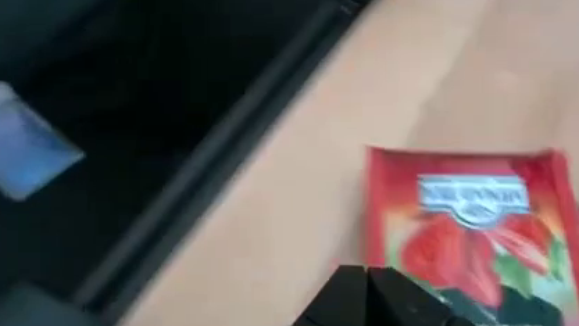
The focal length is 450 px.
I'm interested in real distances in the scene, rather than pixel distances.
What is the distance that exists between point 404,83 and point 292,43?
0.06m

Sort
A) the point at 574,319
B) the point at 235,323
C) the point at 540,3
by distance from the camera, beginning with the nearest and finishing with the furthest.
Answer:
the point at 574,319, the point at 235,323, the point at 540,3

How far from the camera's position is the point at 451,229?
13.2 cm

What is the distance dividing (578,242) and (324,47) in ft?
0.41

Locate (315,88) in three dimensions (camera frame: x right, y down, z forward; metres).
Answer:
(0.011, -0.030, 0.189)

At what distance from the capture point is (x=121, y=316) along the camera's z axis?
145 millimetres

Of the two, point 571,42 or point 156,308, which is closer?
point 156,308

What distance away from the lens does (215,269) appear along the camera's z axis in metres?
0.15

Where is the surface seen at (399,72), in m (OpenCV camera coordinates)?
(0.046, -0.037, 0.187)

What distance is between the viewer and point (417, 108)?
17.6 cm

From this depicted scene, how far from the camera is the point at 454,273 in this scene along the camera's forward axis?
0.13 m

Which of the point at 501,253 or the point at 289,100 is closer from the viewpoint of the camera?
the point at 501,253

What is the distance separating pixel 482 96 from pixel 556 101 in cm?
2.8

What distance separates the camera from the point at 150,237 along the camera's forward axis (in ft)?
0.53

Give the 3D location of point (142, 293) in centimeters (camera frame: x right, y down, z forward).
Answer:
(-4.8, 4.3, 15.0)

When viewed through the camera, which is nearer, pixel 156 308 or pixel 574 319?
pixel 574 319

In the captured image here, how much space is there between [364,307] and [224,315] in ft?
0.25

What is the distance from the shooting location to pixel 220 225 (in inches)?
6.28

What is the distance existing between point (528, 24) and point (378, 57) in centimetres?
6.7

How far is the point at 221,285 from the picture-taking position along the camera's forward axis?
14.7 cm

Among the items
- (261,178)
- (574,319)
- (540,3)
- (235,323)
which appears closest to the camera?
(574,319)

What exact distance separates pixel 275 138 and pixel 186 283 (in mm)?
64

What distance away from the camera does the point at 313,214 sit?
0.16 metres
